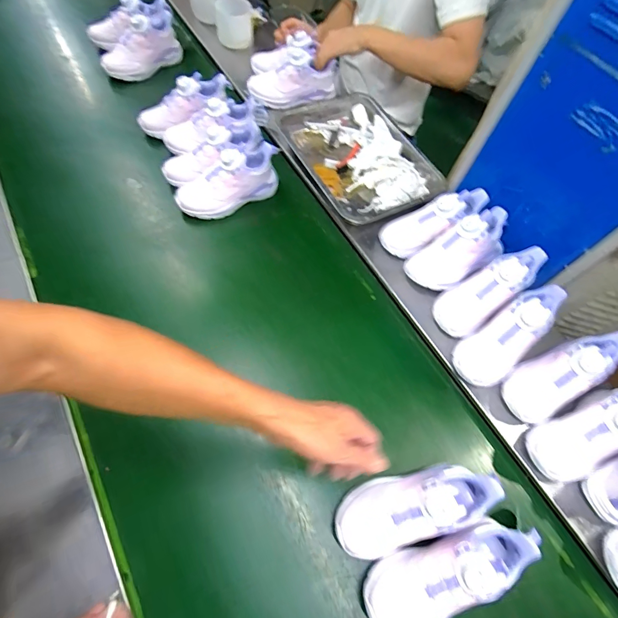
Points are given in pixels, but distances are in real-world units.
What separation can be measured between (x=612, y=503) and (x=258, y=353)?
0.595 m

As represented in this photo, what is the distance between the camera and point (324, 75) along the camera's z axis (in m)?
0.880

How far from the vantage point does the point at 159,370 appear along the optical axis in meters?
0.322

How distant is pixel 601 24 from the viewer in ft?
1.486

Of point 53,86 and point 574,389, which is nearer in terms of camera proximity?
point 574,389

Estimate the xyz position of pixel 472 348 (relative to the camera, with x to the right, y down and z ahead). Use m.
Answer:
(0.279, 0.067, 0.618)

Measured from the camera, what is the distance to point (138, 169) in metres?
0.827

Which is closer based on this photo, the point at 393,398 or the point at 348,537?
the point at 348,537

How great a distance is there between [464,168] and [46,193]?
3.027 ft

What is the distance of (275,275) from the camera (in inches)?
29.03

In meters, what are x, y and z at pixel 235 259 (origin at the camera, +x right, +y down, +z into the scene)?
(-0.150, -0.100, 0.738)

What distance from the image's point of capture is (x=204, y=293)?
0.717 meters

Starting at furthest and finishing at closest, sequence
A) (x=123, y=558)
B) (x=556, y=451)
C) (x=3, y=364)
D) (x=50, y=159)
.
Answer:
(x=50, y=159), (x=556, y=451), (x=123, y=558), (x=3, y=364)

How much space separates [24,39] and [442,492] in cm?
172.1

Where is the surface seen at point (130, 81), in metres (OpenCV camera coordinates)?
(-0.494, -0.629, 1.001)

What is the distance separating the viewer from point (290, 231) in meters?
0.770

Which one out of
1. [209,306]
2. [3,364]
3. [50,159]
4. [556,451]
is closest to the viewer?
[3,364]

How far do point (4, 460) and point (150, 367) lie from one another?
0.377 m

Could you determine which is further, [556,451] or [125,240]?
[125,240]

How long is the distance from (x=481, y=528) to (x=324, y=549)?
215mm

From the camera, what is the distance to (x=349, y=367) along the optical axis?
2.239ft

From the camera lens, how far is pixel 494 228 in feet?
2.211

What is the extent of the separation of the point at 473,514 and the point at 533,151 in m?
0.571
